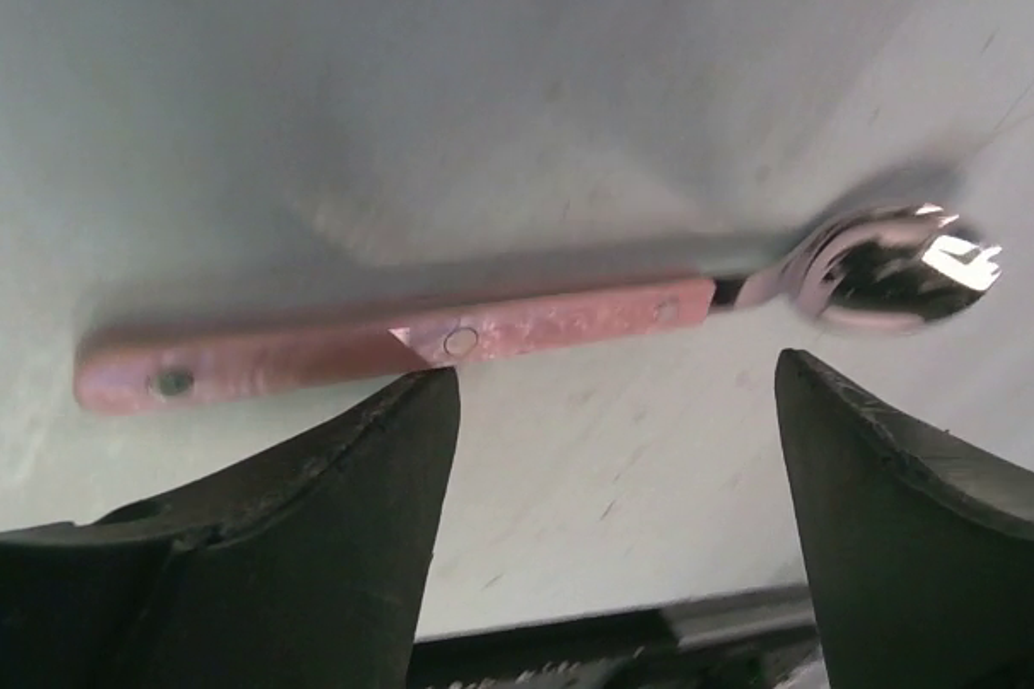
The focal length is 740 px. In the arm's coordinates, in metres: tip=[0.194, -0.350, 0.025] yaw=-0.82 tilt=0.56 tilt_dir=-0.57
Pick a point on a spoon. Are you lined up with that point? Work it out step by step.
Spoon: pixel (570, 318)
Where the gripper would land: (577, 331)
Gap right in the image ≈ -0.001 m
Gap up in the image ≈ 0.005 m
Image right, in the arm's axes = (cos(yaw), sin(yaw)) = (cos(-0.82), sin(-0.82)) = (0.682, -0.731)
Image up, in the arm's axes = (-sin(yaw), cos(yaw)) = (0.731, 0.682)
Move = gap right * image right + gap up * image up = -0.001 * (0.682, -0.731) + 0.005 * (0.731, 0.682) = (0.003, 0.004) m
New position = tip + move = (0.194, -0.350) + (0.003, 0.004) = (0.197, -0.346) m
Length of the move = sqrt(0.003^2 + 0.004^2) = 0.005 m
Lined up (within 0.02 m)? 0.005 < 0.02, so yes
